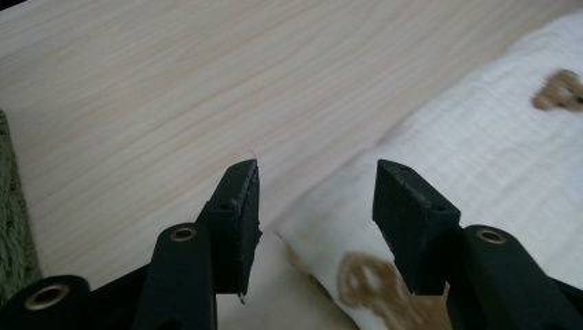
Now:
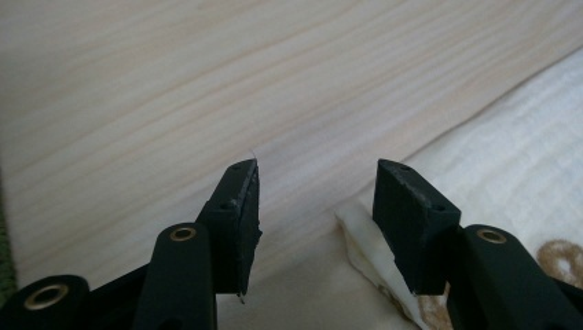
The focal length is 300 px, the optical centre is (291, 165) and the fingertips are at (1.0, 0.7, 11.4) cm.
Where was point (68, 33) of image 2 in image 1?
[72, 90]
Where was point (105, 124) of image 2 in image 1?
[105, 159]
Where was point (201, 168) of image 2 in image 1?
[187, 184]
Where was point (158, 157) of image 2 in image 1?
[150, 181]
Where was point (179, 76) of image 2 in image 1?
[163, 116]
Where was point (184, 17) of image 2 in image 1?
[166, 69]
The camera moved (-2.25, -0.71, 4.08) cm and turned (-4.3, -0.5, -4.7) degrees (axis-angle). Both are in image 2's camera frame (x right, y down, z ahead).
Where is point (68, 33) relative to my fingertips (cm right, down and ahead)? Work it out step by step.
Match in image 1: (72, 90)
Lens distortion: small
Without the rotation = (72, 90) rotated by (4.3, 0.5, 4.7) degrees = (79, 48)
Shift in y = 48 - 33 = 15 px
Pixels from centre = 48 - 165 = -117 px
Depth = (focal length * move down - pixels from centre * move ahead) / shift = (300 * (-0.71) - (-117) * 4.08) / 15 = (-213 - (-477.36)) / 15 = 264.36 / 15 = 17.6 cm
Right of the camera: about -13.3 cm
Down from the camera: about -7.8 cm
Offset = (right, down, depth) - fingertips = (-13.3, -7.8, 17.6) - (1.0, 0.7, 11.4) = (-14.3, -8.5, 6.2) cm
If I closed now, would that point be between the fingertips? no
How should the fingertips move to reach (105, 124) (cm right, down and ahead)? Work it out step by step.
Match in image 1: (105, 159)
Lens distortion: small
Without the rotation = (105, 159) rotated by (4.3, 0.5, 4.7) degrees = (109, 121)
Shift in x = 109 - 105 = 4 px, too small to triangulate
Depth by eye: about 14.8 cm
Right of the camera = (x - centre x) * depth / focal length = (105 - 291) * 14.8 / 300 = -9.2 cm
Down from the camera = (y - centre y) * depth / focal length = (124 - 165) * 14.8 / 300 = -2.0 cm
Offset = (right, down, depth) - fingertips = (-9.2, -2.0, 14.8) - (1.0, 0.7, 11.4) = (-10.2, -2.7, 3.4) cm
If I closed now, would that point be between the fingertips? no
